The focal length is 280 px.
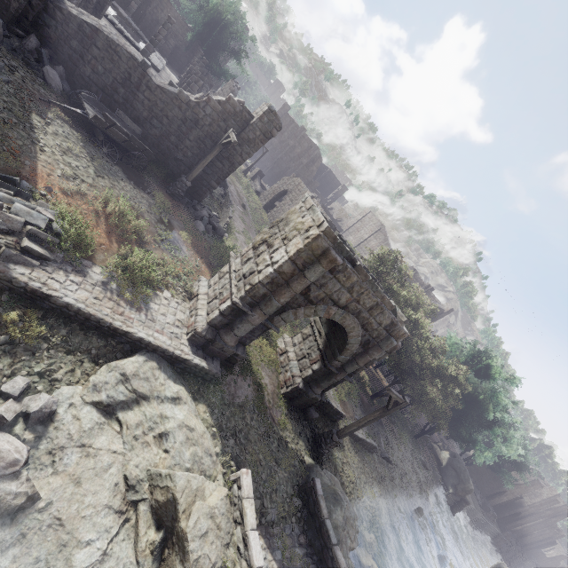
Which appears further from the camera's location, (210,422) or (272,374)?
(272,374)

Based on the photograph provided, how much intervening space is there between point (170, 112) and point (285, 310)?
40.2 feet

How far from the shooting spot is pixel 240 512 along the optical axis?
752cm

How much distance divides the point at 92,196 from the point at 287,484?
12.0m

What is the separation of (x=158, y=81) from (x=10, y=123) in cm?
787

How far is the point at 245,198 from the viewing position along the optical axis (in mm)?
30969

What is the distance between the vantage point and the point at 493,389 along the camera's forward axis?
2952 cm

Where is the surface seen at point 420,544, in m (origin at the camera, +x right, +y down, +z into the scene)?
(9.86, 18.86, 20.56)

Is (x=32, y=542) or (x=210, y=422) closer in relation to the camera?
(x=32, y=542)

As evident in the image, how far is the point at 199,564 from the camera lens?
6.04m

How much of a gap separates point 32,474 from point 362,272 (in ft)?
31.9

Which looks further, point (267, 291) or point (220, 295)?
point (220, 295)

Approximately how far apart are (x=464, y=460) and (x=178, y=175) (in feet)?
184

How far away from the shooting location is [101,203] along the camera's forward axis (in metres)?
9.91

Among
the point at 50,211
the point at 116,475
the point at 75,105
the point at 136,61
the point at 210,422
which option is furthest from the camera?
the point at 136,61

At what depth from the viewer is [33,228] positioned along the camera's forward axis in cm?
716

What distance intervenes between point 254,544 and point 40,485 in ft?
16.1

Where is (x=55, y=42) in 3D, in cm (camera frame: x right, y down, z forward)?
(-968, -1025, 1203)

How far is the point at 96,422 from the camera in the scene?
666 cm

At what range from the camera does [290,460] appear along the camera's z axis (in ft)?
34.7

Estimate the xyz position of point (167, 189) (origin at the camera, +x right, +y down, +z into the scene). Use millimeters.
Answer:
(-6373, -5161, 15508)

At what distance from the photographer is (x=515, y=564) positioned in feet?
175

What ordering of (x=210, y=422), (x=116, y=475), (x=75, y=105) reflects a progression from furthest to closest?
(x=75, y=105)
(x=210, y=422)
(x=116, y=475)
